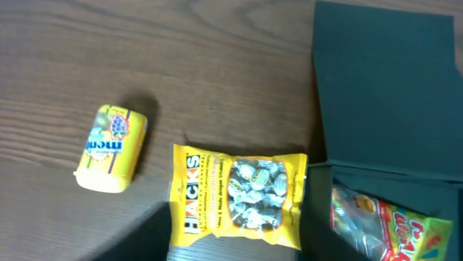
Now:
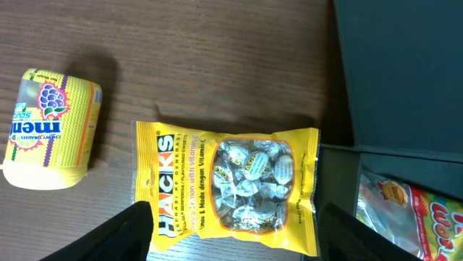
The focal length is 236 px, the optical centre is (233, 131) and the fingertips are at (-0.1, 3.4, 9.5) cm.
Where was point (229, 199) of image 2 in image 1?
[240, 205]
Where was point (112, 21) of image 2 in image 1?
[156, 73]
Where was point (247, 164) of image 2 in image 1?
[254, 178]
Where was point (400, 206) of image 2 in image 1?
[369, 213]
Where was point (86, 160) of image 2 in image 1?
[131, 173]
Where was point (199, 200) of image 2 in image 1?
[218, 203]
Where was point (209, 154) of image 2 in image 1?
[226, 169]
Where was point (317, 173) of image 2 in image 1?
[305, 188]
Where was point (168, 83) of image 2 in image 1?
[194, 118]
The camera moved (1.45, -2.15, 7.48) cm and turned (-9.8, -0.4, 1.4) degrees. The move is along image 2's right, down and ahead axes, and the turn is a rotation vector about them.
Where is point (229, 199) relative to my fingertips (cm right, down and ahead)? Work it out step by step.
Same point in image 1: (240, 205)
Lens distortion: small
Corrected for the turn = (240, 205) rotated by (9.8, 0.4, -1.4) degrees = (243, 162)
Disparity in y = 162 − 199 = -37 px
Pixels from centre = 162 − 131 = 31 px
Depth = (focal length × move down − pixels from centre × move ahead) / disparity = (236 × (-2.15) − 31 × 7.48) / (-37) = (-507.4 − 231.88) / (-37) = -739.28 / (-37) = 20.0 cm
Right of the camera = (x − centre x) × depth / focal length = (229 − 233) × 20.0 / 236 = -0.3 cm
Down from the camera = (y − centre y) × depth / focal length = (199 − 131) × 20.0 / 236 = 5.8 cm
Offset = (right, down, depth) − fingertips = (-0.3, 5.8, 20.0) − (-0.1, 3.4, 9.5) = (-0.2, 2.4, 10.5) cm
Would the fingertips close on that exact spot? no
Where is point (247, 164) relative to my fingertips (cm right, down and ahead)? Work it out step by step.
Same point in image 1: (254, 178)
Lens distortion: small
Corrected for the turn = (254, 178) rotated by (9.8, 0.4, -1.4) degrees = (256, 137)
Disparity in y = 137 − 164 = -27 px
Pixels from centre = 137 − 131 = 6 px
Depth = (focal length × move down − pixels from centre × move ahead) / disparity = (236 × (-2.15) − 6 × 7.48) / (-27) = (-507.4 − 44.88) / (-27) = -552.28 / (-27) = 20.5 cm
Right of the camera = (x − centre x) × depth / focal length = (247 − 233) × 20.5 / 236 = 1.2 cm
Down from the camera = (y − centre y) × depth / focal length = (164 − 131) × 20.5 / 236 = 2.9 cm
Offset = (right, down, depth) − fingertips = (1.2, 2.9, 20.5) − (-0.1, 3.4, 9.5) = (1.3, -0.5, 11.0) cm
Would the fingertips close on that exact spot? no
